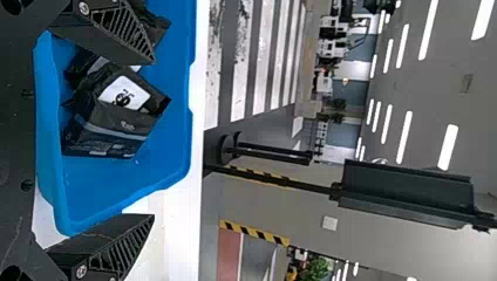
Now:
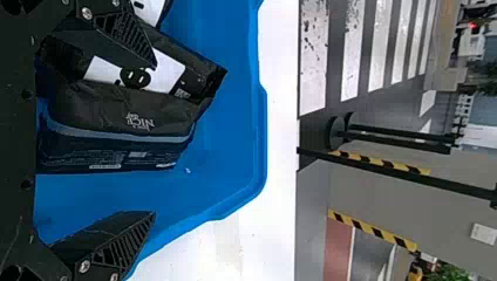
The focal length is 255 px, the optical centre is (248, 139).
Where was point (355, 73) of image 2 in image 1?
[242, 98]
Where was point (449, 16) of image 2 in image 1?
[309, 61]
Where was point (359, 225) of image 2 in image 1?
[246, 230]
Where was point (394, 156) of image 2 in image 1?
[271, 168]
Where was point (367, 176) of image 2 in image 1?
[251, 184]
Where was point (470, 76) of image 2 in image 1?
[325, 108]
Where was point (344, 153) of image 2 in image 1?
[233, 167]
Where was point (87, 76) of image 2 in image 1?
[99, 98]
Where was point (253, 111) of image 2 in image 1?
[184, 124]
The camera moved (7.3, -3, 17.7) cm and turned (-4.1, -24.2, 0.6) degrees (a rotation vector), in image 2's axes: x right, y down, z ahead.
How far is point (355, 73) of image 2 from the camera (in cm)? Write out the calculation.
Match in image 1: (242, 98)
Lens distortion: small
With the camera's turn undone = (242, 98) rotated by (4.1, 24.2, -0.6) degrees = (356, 74)
Disparity in x = 356 − 355 = 1 px, too small to triangulate
Estimated depth ≈ 256.6 cm
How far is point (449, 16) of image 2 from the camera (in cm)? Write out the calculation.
Match in image 1: (309, 61)
Lens distortion: small
With the camera's turn undone = (309, 61) rotated by (4.1, 24.2, -0.6) degrees = (448, 18)
Disparity in y = 18 − 16 = 2 px, too small to triangulate
Estimated depth ≈ 544.8 cm
